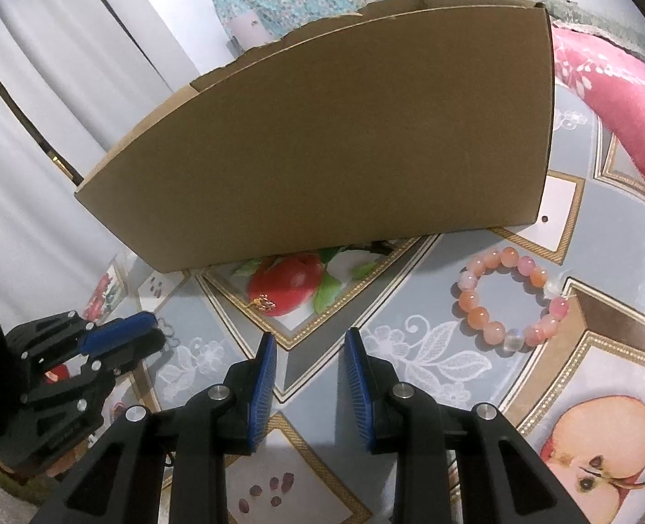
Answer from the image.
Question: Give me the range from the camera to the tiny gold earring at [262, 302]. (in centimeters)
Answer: 16.5 centimeters.

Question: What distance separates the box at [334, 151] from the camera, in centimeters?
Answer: 10.8 centimeters.

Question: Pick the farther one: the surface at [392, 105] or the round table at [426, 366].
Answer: The round table at [426, 366].

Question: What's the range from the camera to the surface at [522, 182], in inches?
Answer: 4.0 inches.

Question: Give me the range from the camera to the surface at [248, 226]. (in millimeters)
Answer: 157 millimeters.

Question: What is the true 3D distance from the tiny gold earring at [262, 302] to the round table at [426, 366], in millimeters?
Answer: 101 millimeters.

